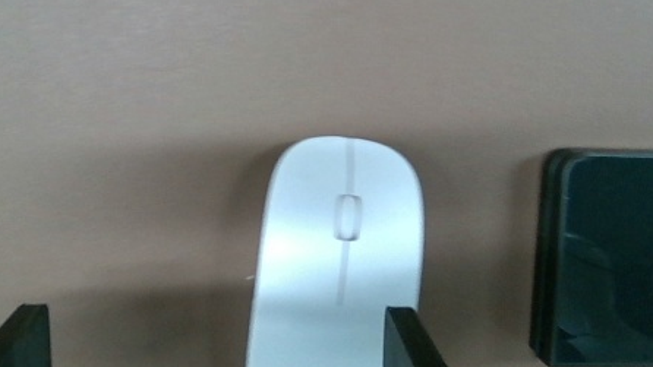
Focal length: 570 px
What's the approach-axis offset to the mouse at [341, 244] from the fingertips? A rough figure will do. ~4 centimetres
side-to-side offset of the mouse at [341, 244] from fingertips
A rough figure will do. 4 centimetres right
